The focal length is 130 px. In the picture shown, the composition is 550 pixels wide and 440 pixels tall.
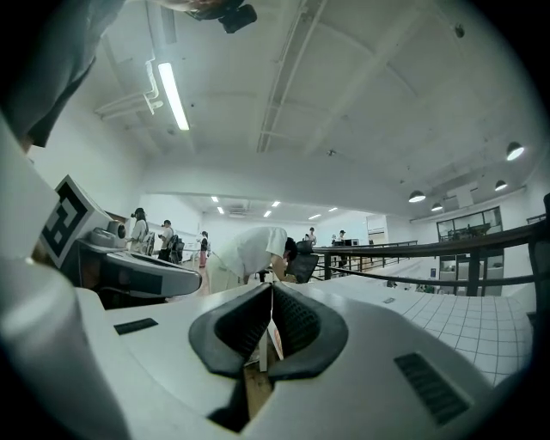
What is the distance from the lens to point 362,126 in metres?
2.322

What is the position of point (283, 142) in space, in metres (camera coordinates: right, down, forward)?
(0.238, -1.909, 3.019)

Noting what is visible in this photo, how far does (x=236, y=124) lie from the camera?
2.376 meters

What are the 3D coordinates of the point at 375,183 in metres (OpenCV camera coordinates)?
(3.641, -1.227, 3.905)

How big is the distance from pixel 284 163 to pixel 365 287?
3.211m

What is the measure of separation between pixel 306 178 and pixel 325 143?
1.066 m

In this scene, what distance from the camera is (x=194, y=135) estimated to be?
2.498m

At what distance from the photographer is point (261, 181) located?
3.079 meters

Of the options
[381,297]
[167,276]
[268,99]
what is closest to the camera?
[167,276]

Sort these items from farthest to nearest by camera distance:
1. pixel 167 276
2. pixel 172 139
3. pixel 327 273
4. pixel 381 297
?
pixel 172 139
pixel 327 273
pixel 381 297
pixel 167 276

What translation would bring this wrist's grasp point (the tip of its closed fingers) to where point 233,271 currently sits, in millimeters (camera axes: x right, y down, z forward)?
(-250, 293, 665)

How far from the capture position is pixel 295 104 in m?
2.028

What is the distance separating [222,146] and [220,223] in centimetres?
272.1

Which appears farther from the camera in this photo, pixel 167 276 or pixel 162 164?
pixel 162 164

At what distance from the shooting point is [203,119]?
6.971 feet

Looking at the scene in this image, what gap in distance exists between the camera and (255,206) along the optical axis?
4704 millimetres

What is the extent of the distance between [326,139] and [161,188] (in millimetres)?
4185

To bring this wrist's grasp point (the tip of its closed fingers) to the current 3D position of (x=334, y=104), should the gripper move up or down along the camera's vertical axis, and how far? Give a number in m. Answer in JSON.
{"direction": "up", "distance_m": 2.277}

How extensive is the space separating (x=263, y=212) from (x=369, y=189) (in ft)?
12.559

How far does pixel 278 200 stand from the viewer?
3156 mm

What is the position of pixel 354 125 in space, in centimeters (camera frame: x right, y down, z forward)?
(184.6, -211.9, 232.0)

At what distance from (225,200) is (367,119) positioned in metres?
4.806

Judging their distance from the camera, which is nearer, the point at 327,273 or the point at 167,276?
the point at 167,276

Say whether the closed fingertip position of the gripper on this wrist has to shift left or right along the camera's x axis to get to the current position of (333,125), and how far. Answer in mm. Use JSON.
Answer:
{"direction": "right", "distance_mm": 1343}

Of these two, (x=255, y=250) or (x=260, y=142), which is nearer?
(x=255, y=250)

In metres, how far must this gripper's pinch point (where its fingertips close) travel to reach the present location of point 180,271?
0.095

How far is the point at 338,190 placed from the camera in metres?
3.529
